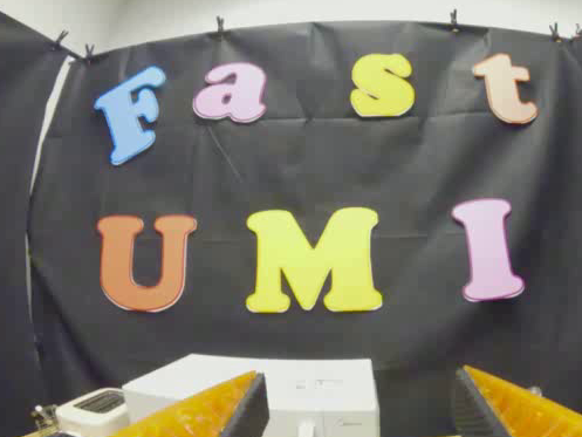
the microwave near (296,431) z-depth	465 mm
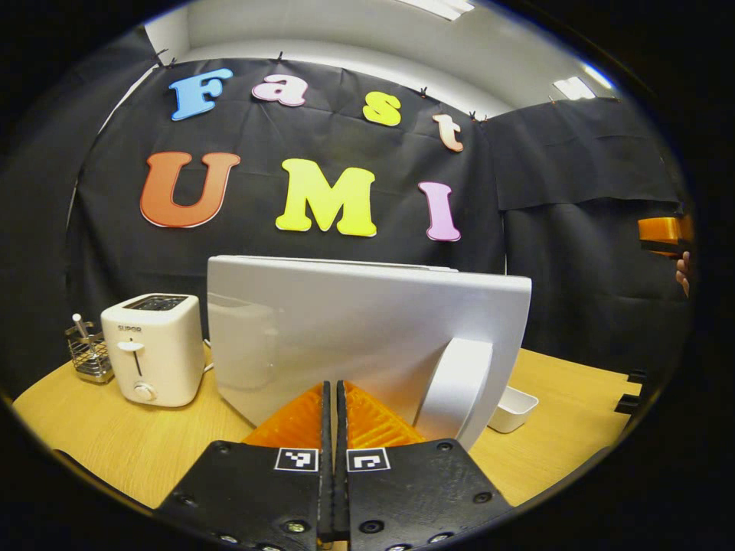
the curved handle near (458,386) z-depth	98 mm
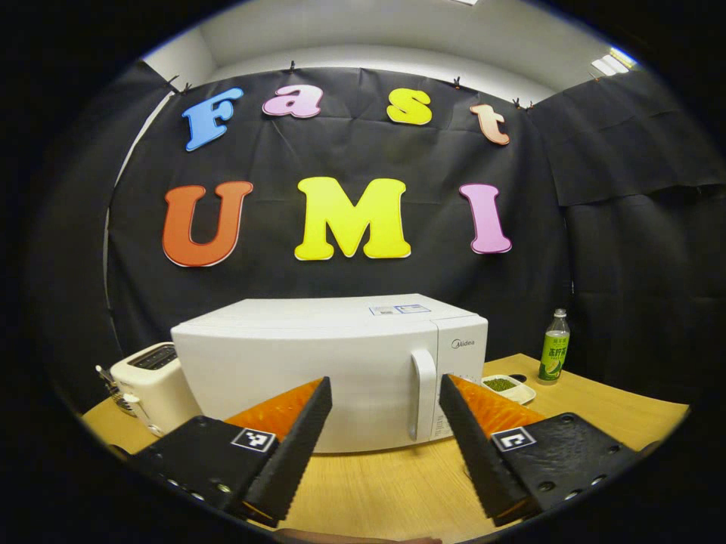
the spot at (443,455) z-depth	243 mm
